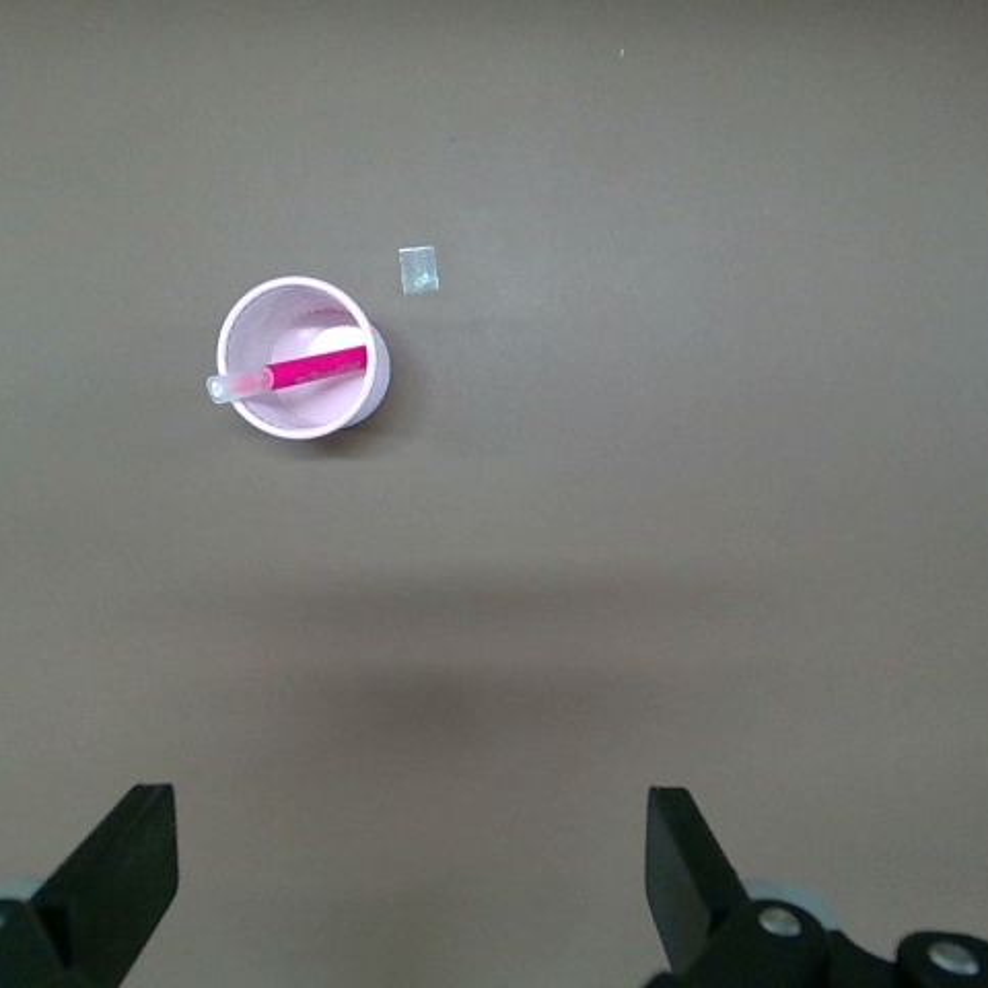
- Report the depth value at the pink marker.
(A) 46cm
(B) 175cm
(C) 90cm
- A
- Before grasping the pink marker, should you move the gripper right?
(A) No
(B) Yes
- A
